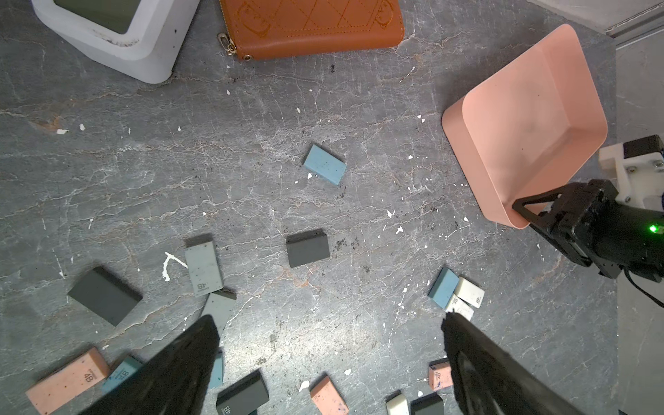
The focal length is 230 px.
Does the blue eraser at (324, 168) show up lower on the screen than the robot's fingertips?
No.
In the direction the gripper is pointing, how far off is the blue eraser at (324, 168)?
Something like 17.7 cm.
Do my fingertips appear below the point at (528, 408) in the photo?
No.
